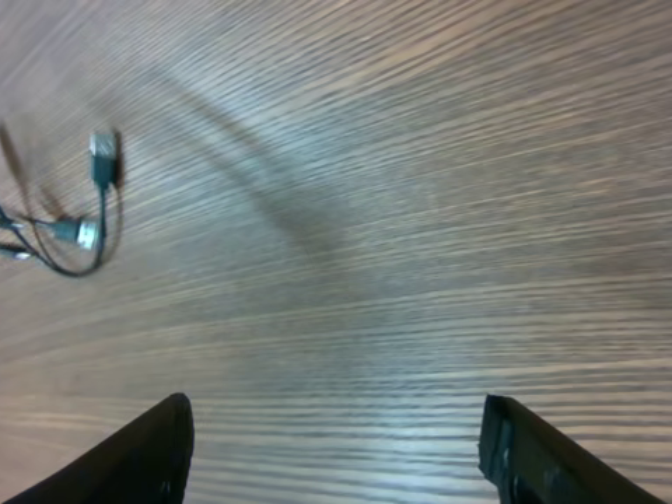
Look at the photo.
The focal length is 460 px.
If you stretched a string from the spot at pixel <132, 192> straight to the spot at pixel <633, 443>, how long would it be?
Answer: roughly 269mm
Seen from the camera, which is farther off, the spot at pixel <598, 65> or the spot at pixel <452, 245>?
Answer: the spot at pixel <452, 245>
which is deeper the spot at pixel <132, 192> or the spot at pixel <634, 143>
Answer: the spot at pixel <132, 192>
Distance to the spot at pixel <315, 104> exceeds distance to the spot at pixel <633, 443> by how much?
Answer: roughly 35mm
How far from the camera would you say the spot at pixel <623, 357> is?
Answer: roughly 153mm
